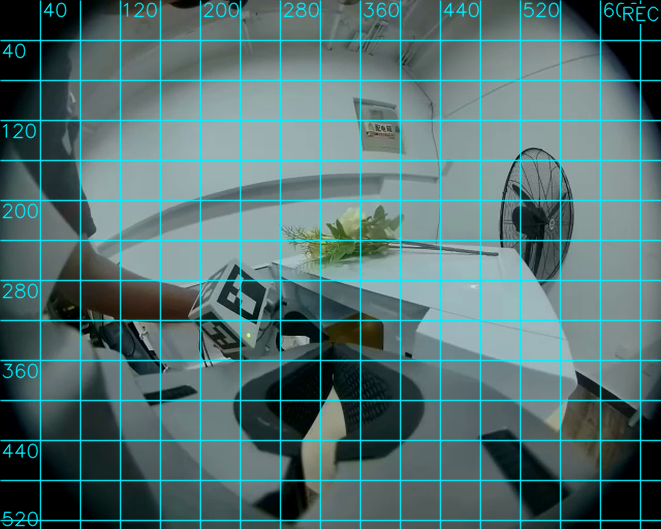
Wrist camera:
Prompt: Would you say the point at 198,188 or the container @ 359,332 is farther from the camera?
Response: the point at 198,188

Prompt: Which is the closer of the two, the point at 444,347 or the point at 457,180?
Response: the point at 444,347

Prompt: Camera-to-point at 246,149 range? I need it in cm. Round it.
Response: approx. 93cm

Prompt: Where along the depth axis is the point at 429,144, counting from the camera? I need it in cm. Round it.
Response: approx. 122cm

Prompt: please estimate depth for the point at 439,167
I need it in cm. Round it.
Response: approx. 127cm

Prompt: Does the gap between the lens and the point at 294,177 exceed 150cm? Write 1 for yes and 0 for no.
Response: 0

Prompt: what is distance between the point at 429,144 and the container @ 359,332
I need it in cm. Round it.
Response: approx. 190cm

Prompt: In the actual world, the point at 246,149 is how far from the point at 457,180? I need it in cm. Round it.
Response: approx. 185cm

